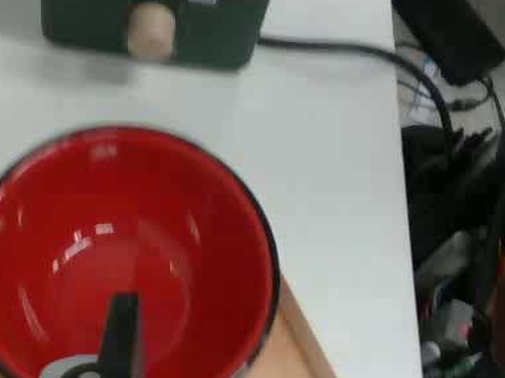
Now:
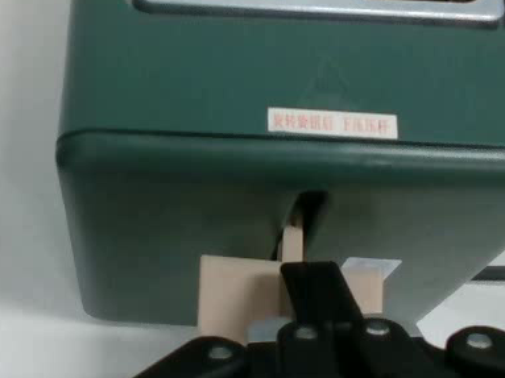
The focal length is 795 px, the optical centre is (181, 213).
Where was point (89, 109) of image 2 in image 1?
out of view
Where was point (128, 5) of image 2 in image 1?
out of view
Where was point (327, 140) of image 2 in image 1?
out of view
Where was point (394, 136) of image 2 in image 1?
out of view
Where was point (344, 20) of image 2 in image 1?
out of view
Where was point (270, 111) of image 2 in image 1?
out of view
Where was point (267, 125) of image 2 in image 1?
out of view
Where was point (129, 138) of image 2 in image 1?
out of view
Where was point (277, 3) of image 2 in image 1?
out of view
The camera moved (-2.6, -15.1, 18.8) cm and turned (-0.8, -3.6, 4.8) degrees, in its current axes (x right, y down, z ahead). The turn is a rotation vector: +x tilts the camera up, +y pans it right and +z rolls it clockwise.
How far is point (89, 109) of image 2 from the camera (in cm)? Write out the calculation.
Match in image 1: out of view, so can't triangulate
Depth by eye ~ 18.7 cm
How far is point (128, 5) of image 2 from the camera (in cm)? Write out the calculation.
Match in image 1: out of view, so can't triangulate
Depth by eye ~ 19.7 cm
